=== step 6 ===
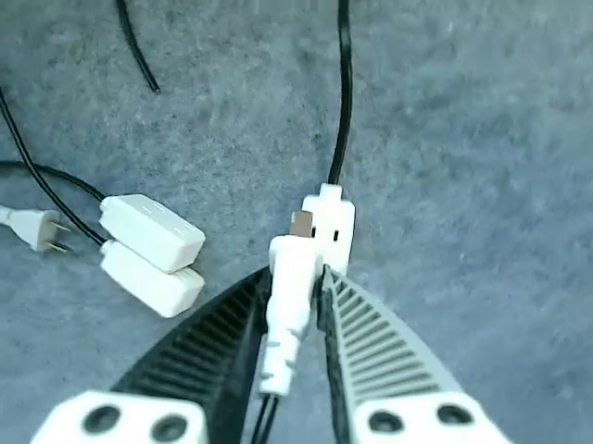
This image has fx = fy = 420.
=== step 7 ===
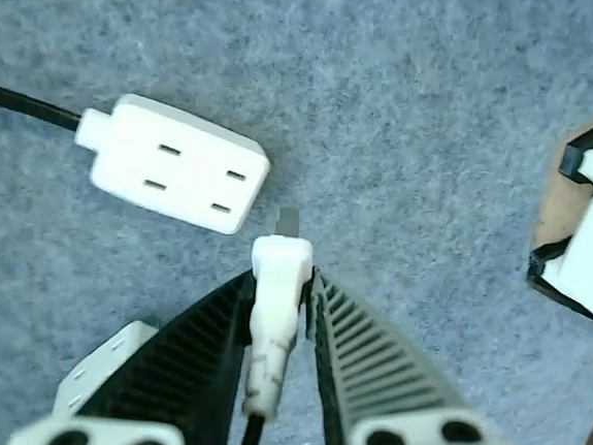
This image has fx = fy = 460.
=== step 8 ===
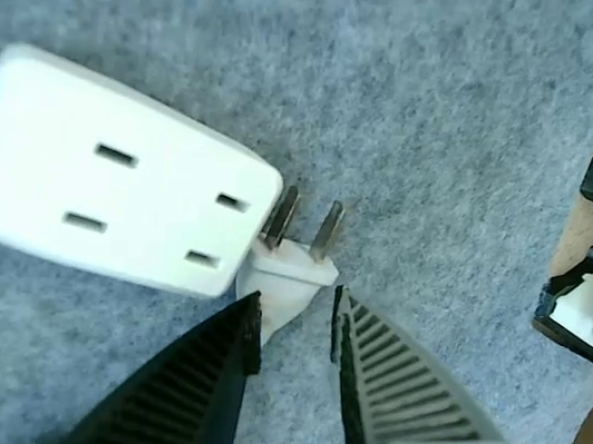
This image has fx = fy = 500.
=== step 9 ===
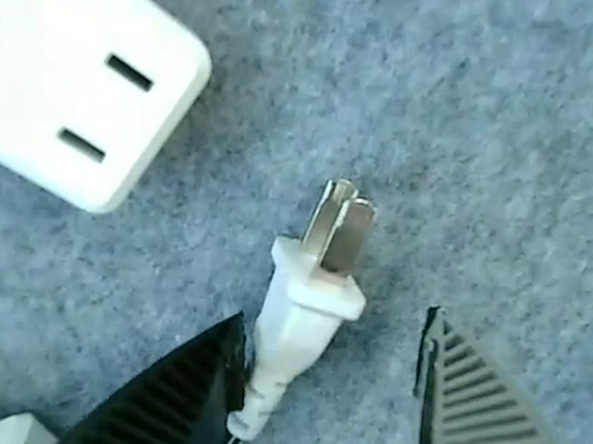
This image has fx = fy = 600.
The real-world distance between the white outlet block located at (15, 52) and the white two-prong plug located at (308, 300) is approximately 6.3 centimeters.
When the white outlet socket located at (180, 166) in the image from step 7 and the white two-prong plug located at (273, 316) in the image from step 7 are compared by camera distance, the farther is the white outlet socket.
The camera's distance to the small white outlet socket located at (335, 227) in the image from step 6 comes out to 21.4 centimeters.
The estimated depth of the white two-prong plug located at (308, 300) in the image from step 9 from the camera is 11.2 centimeters.
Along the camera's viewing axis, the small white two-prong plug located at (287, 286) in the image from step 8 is 12.5 centimeters out.
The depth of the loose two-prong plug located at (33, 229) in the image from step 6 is 23.2 centimeters.
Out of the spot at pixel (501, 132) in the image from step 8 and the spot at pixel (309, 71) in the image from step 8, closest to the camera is the spot at pixel (309, 71) in the image from step 8.
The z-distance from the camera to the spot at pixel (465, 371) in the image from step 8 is 19.2 centimeters.
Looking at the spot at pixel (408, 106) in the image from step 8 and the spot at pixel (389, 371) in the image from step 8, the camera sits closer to the spot at pixel (389, 371) in the image from step 8.
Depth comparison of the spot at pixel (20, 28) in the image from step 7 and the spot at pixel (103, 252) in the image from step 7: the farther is the spot at pixel (103, 252) in the image from step 7.
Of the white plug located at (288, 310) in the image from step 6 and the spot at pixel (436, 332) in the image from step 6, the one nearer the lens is the white plug located at (288, 310) in the image from step 6.
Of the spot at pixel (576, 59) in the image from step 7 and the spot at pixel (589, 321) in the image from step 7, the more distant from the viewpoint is the spot at pixel (589, 321) in the image from step 7.
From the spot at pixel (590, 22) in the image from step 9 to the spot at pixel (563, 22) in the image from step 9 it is 0.5 centimeters.
